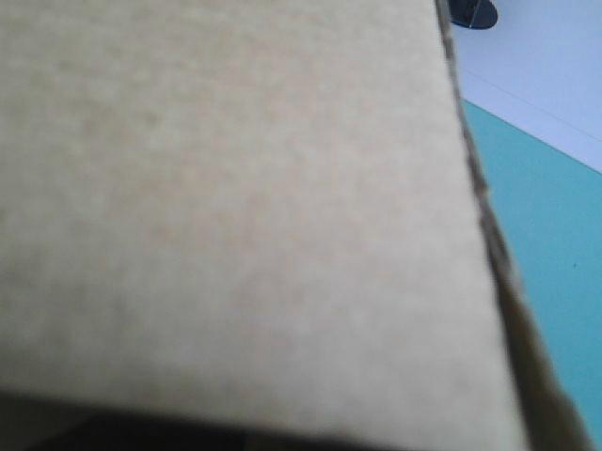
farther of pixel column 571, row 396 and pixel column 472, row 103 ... Pixel column 472, row 103
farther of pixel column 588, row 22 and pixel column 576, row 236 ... Pixel column 588, row 22
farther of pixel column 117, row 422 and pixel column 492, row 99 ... Pixel column 492, row 99
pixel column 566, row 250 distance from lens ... 38 cm
